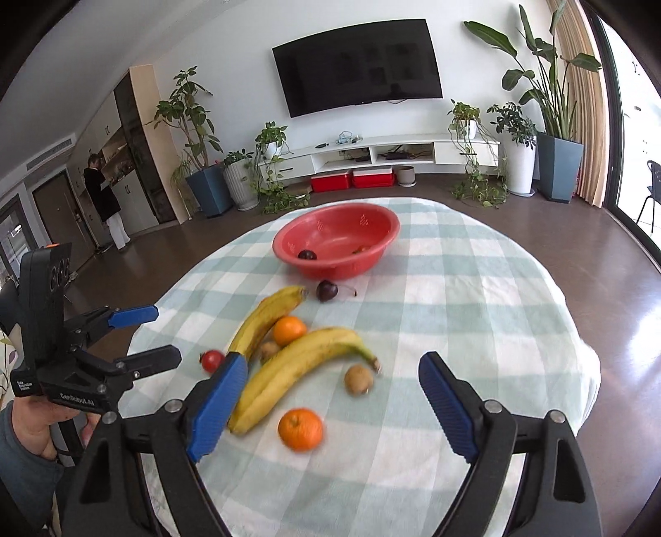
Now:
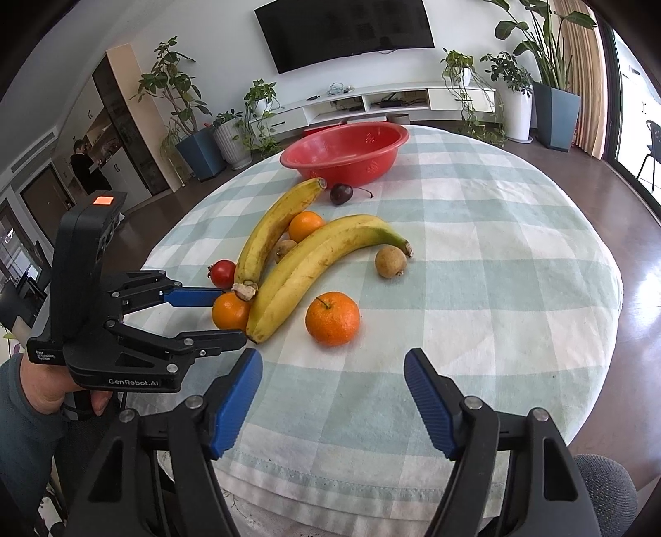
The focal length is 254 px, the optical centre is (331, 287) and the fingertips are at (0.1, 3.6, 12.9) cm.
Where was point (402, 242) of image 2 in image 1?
[372, 359]
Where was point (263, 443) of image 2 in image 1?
[239, 514]
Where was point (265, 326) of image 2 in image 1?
[243, 425]
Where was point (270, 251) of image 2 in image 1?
[255, 349]
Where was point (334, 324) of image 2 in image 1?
[299, 438]
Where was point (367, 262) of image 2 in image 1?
[339, 374]
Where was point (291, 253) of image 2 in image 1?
[270, 362]
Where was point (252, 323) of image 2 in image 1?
[233, 420]
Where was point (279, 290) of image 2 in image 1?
[257, 397]
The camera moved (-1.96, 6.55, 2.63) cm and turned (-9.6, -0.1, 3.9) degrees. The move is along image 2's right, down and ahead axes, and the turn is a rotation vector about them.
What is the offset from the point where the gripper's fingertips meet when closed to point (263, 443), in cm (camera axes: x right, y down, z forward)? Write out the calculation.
In image 1: (239, 514)
Lens distortion: too large to triangulate
Depth ≈ 13.8 cm
Right of the camera ≈ -4.4 cm
Down from the camera ≈ 10.1 cm
Offset = (right, down, depth) − fingertips = (-4.4, 10.1, 13.8) − (0.1, 3.6, 12.9) = (-4.5, 6.5, 0.9) cm
Between the fingers? no
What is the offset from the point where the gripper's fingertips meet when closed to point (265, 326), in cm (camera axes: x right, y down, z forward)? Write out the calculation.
In image 1: (243, 425)
Lens distortion: too large to triangulate
Depth ≈ 18.5 cm
Right of the camera = (x − centre x) × depth / focal length = (265 − 331) × 18.5 / 254 = -4.8 cm
Down from the camera = (y − centre y) × depth / focal length = (326 − 287) × 18.5 / 254 = 2.8 cm
Offset = (right, down, depth) − fingertips = (-4.8, 2.8, 18.5) − (0.1, 3.6, 12.9) = (-4.9, -0.8, 5.6) cm
Between the fingers? no
